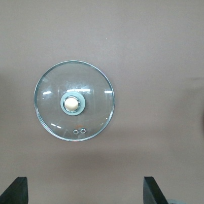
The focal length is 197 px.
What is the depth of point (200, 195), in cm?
61.2
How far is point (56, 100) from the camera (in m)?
0.585
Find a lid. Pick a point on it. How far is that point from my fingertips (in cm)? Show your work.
Where the fingertips would meet: at (86, 181), depth ≈ 16.4 cm
Lid: at (51, 100), depth ≈ 58.5 cm
Ahead = object depth - fingertip depth = 58.5 - 16.4 = 42.1 cm
Right of the fingertips ≈ -12.9 cm
Down from the fingertips ≈ -8.3 cm
Total distance = sqrt(ahead^2 + right^2 + down^2) = sqrt(42.1^2 + (-12.9)^2 + (-8.3)^2) = 44.8 cm
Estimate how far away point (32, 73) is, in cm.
57.7
